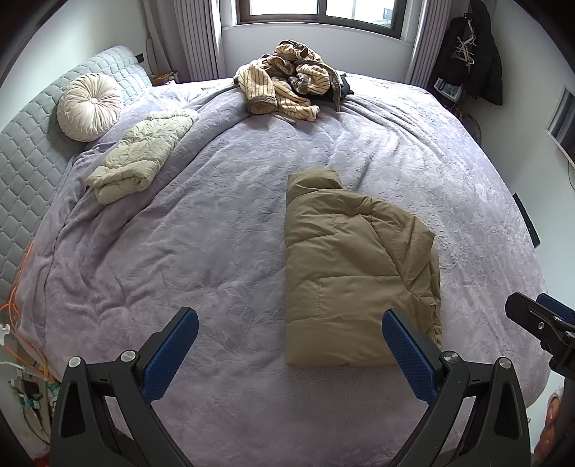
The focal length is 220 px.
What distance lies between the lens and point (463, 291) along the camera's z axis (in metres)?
0.407

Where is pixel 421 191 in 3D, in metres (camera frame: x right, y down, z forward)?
(0.383, -0.159, 0.554)

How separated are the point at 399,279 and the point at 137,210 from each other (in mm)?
658

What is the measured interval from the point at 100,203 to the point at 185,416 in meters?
0.593

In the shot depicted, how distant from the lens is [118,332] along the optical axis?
0.372m

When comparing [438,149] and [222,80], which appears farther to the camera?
[222,80]

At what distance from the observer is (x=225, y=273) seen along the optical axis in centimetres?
45.2

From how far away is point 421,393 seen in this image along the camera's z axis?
0.204ft

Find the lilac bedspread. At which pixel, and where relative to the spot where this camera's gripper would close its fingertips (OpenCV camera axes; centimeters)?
[201,244], offset (-20.0, -3.9, 35.8)

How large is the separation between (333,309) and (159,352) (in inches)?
10.28

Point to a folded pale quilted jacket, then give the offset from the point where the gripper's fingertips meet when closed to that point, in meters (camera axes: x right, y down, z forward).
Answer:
(144, 155), offset (-0.413, -0.296, 0.374)

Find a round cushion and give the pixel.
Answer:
(90, 106)

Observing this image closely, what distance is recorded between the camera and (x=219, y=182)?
0.588 meters

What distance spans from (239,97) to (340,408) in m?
1.004

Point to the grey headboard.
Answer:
(25, 162)

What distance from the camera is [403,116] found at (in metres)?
0.772

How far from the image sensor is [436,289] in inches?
13.88

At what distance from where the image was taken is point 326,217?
380mm

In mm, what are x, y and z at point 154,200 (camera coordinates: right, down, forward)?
(-382, -130, 547)

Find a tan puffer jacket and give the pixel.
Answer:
(352, 273)

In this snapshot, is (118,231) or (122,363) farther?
(118,231)

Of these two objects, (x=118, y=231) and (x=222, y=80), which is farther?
(x=222, y=80)
